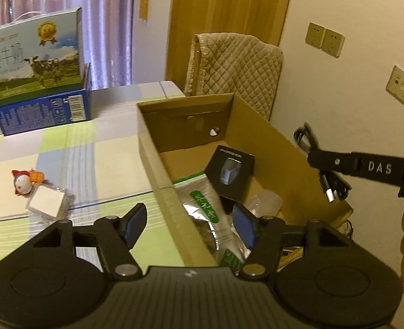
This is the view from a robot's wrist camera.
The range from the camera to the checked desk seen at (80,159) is 423 mm.
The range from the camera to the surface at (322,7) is 564 mm.
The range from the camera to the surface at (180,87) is 791 mm.
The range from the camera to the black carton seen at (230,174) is 392 mm.
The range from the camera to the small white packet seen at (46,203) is 297 mm.
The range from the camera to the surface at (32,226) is 289 mm.
